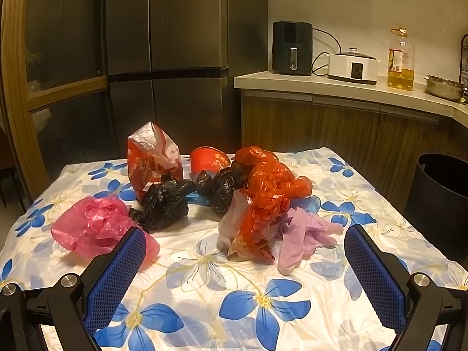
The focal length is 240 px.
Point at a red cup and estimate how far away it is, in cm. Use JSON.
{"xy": [209, 160], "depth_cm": 45.3}
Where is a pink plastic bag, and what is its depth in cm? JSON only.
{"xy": [93, 225], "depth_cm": 23.6}
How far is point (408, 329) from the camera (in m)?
0.044
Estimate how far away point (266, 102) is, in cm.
102.5
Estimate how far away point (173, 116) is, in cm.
105.9
